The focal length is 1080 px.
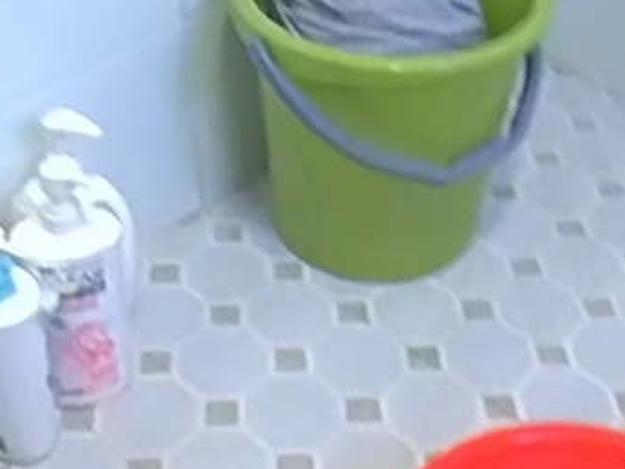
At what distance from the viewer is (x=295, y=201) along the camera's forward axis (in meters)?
1.195

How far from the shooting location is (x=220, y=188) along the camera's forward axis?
4.118 ft

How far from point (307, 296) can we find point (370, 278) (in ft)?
0.235

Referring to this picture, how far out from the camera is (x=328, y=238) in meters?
1.196

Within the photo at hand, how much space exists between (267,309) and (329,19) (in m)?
0.327

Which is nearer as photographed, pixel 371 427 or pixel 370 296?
pixel 371 427

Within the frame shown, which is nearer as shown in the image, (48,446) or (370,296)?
(48,446)

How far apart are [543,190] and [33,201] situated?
63.7 centimetres

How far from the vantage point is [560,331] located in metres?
1.151

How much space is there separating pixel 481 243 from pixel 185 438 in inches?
16.94

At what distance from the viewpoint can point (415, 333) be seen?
3.783 ft

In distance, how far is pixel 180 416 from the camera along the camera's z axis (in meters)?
1.063

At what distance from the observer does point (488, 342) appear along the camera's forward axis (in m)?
1.136

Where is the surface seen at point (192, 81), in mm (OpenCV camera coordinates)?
(-132, -170, 1196)

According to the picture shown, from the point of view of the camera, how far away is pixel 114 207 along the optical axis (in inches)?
41.12

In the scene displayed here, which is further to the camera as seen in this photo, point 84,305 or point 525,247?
point 525,247

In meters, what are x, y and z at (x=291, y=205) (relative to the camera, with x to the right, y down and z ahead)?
(-0.023, -0.033, 1.206)

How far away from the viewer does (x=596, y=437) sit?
904 millimetres

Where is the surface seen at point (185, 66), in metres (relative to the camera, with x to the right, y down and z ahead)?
(-0.139, -0.185, 1.185)

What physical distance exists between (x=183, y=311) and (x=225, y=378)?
112 mm

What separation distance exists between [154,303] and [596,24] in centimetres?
107.2
